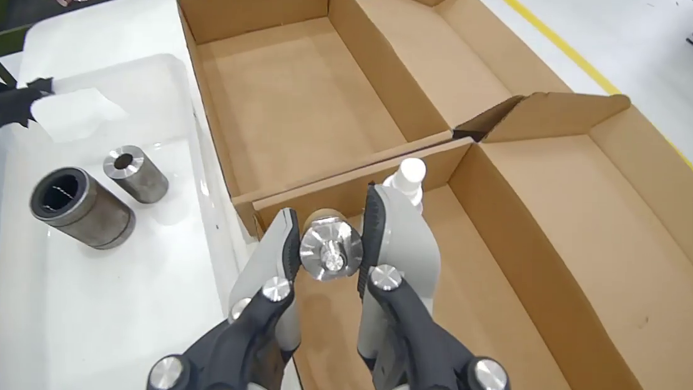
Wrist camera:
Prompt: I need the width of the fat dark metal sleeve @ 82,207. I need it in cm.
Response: 5.1

